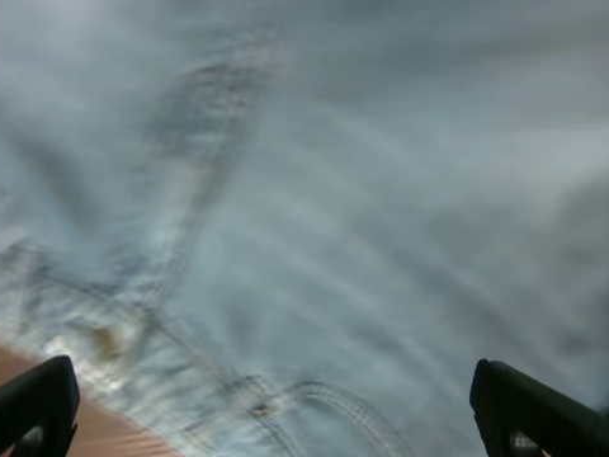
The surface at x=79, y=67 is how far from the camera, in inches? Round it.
Approximately 8 in
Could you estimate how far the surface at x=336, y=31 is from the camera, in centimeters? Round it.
Approximately 20 cm
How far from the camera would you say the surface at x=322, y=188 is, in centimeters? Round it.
Approximately 21 cm
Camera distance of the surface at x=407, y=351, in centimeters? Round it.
Approximately 22 cm
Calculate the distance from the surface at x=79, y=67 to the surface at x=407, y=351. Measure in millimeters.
Approximately 234 mm
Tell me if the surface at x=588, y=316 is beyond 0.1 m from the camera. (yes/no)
Yes
